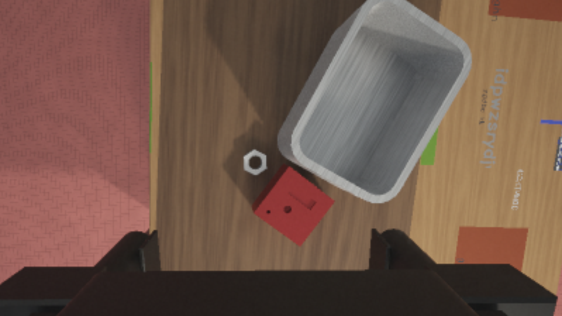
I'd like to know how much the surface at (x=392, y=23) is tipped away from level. 90 deg
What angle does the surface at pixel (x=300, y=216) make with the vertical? 89 deg
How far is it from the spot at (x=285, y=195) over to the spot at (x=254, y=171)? 4.8 centimeters
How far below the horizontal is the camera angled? 80 deg
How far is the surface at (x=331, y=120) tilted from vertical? 90 deg
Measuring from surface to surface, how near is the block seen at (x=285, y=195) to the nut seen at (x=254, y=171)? 1.5 centimeters
